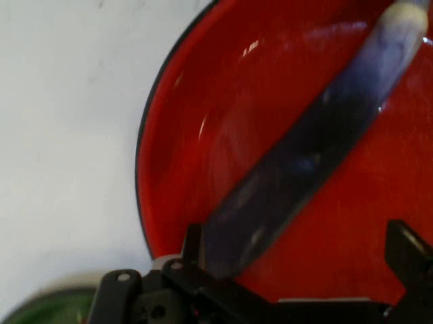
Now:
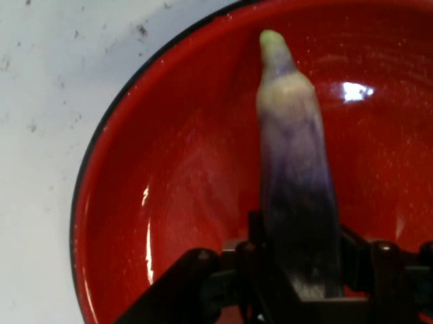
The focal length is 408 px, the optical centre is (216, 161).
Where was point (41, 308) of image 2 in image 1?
[63, 161]
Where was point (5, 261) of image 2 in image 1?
[43, 114]
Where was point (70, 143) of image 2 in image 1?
[127, 25]
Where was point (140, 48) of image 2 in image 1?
out of view
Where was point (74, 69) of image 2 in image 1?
out of view
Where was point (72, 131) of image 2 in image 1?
[131, 15]
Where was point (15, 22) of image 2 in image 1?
out of view
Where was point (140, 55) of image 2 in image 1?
out of view
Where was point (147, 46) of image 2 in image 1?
out of view
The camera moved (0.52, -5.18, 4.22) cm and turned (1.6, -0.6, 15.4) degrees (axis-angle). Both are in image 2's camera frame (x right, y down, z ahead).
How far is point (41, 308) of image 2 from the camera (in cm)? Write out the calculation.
Same point in image 1: (63, 161)
Lens distortion: small
Without the rotation = (63, 161) rotated by (-1.6, 0.6, -15.4) degrees = (75, 212)
Shift in y = 212 - 308 = -96 px
Pixels from centre = 212 - 161 = 51 px
Depth = (focal length * move down - pixels from centre * move ahead) / shift = (408 * (-5.18) - 51 * 4.22) / (-96) = (-2113.44 - 215.22) / (-96) = -2328.66 / (-96) = 24.3 cm
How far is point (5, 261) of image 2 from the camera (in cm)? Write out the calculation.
Same point in image 1: (43, 114)
Lens distortion: small
Without the rotation = (43, 114) rotated by (-1.6, 0.6, -15.4) degrees = (43, 172)
Shift in y = 172 - 261 = -89 px
Pixels from centre = 172 - 161 = 11 px
Depth = (focal length * move down - pixels from centre * move ahead) / shift = (408 * (-5.18) - 11 * 4.22) / (-89) = (-2113.44 - 46.42) / (-89) = -2159.86 / (-89) = 24.3 cm
